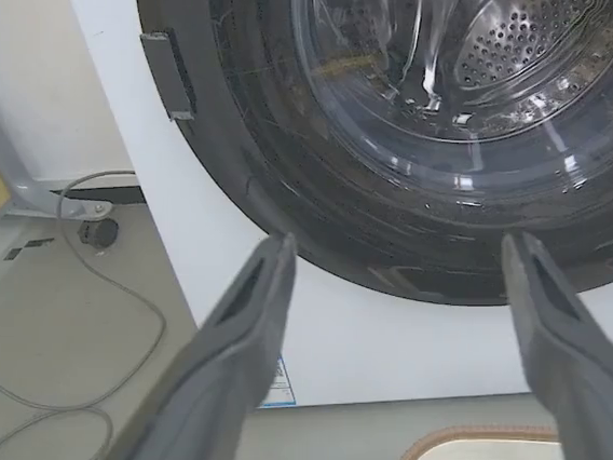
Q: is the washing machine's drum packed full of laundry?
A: no, it looks empty
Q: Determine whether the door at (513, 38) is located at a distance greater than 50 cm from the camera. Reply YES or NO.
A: NO
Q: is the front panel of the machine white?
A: yes, the front panel around the dark round door is white.
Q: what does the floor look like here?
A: it's a plain, smooth greyish floor.
